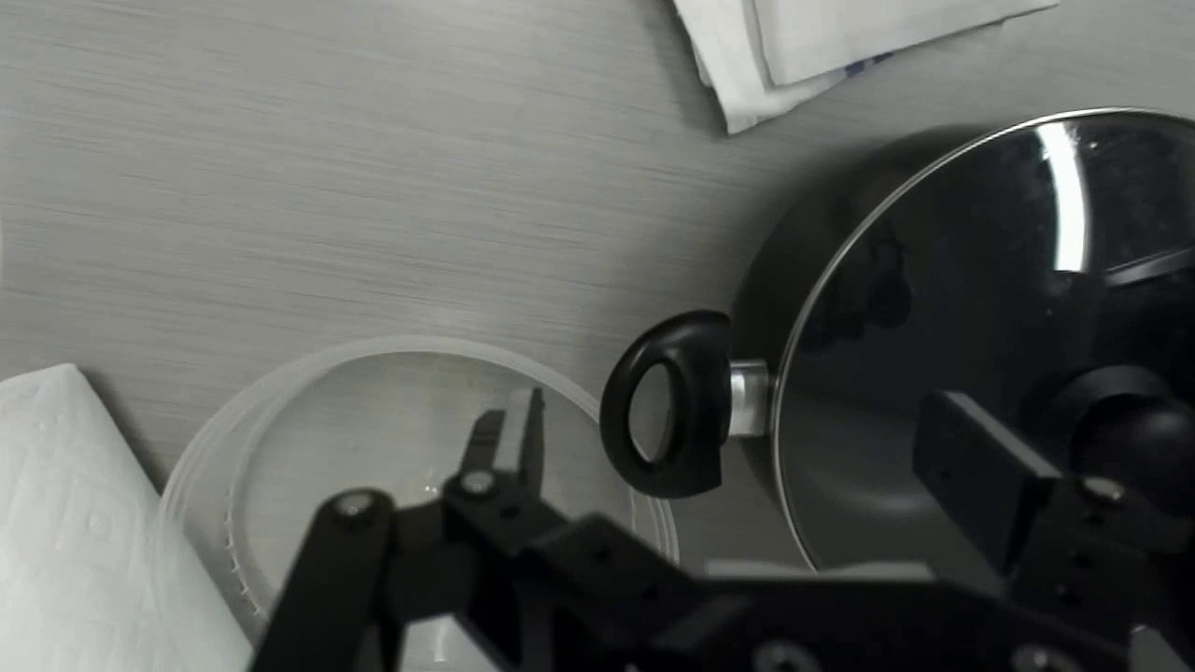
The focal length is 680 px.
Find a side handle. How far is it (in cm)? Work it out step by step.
Pixel: (699, 410)
Edges: (665, 320), (665, 498)
Size in pixels = 498 - 320 = 178 px
Real size ≈ 7.3 cm
Distance from the camera = focal length · real size / size in pixels = 680 · 7.3 / 178 = 27.9 cm
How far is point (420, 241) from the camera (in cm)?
36.1
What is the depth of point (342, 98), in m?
0.340
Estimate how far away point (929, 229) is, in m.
0.277
